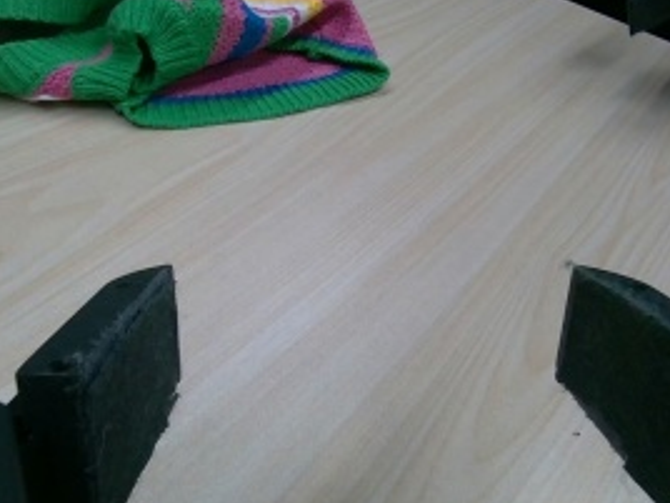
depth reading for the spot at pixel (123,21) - 0.24 m
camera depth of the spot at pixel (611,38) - 0.41 m
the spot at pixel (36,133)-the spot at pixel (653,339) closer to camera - The spot at pixel (653,339)
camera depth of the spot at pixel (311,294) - 0.20 m
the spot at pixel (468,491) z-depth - 0.16 m
